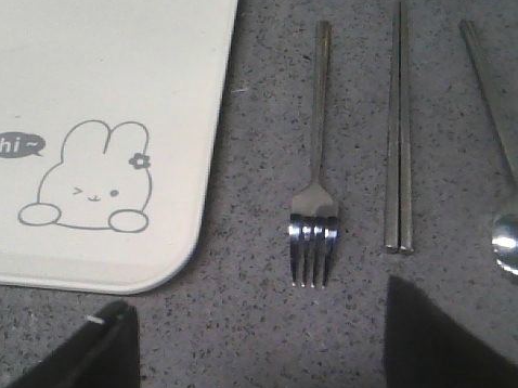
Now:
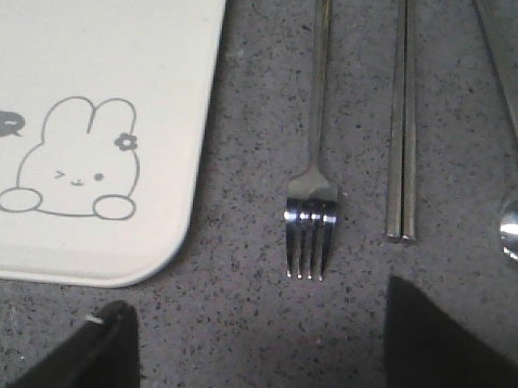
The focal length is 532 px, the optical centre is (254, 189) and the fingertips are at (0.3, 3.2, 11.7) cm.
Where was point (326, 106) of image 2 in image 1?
[326, 129]
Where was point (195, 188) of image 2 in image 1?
[204, 203]
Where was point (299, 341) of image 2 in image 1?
[304, 345]
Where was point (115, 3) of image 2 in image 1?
[129, 36]
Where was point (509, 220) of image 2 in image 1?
[501, 233]
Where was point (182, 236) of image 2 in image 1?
[192, 247]
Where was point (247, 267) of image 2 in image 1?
[254, 276]
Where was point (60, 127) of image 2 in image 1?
[78, 148]
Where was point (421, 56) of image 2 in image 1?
[414, 83]
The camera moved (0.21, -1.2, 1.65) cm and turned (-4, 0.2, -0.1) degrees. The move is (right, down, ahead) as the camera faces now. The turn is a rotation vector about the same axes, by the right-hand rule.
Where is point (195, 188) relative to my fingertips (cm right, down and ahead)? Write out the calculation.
In image 1: (204, 203)
Lens distortion: small
Without the rotation = (204, 203) rotated by (4, -0.2, 0.1) degrees = (202, 166)
Shift in y = 166 - 188 = -22 px
Pixels from centre = 166 - 189 = -23 px
Depth = (focal length * move down - pixels from centre * move ahead) / shift = (532 * (-1.2) - (-23) * 1.65) / (-22) = (-638.4 - (-37.95)) / (-22) = -600.45 / (-22) = 27.3 cm
Right of the camera = (x - centre x) * depth / focal length = (195 - 254) * 27.3 / 532 = -3.0 cm
Down from the camera = (y - centre y) * depth / focal length = (188 - 189) * 27.3 / 532 = -0.1 cm
Offset = (right, down, depth) - fingertips = (-3.0, -0.1, 27.3) - (0.3, 3.2, 11.7) = (-3.3, -3.3, 15.6) cm
Between the fingers? no
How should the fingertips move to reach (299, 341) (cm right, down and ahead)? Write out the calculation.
In image 1: (304, 345)
Lens distortion: small
Without the rotation = (304, 345) rotated by (4, -0.2, 0.1) degrees = (301, 305)
Shift in y = 305 - 341 = -36 px
Pixels from centre = 305 - 189 = 116 px
Depth = (focal length * move down - pixels from centre * move ahead) / shift = (532 * (-1.2) - 116 * 1.65) / (-36) = (-638.4 - 191.4) / (-36) = -829.8 / (-36) = 23.0 cm
Right of the camera = (x - centre x) * depth / focal length = (299 - 254) * 23.0 / 532 = 1.9 cm
Down from the camera = (y - centre y) * depth / focal length = (341 - 189) * 23.0 / 532 = 6.6 cm
Offset = (right, down, depth) - fingertips = (1.9, 6.6, 23.0) - (0.3, 3.2, 11.7) = (1.6, 3.4, 11.3) cm
Between the fingers? no
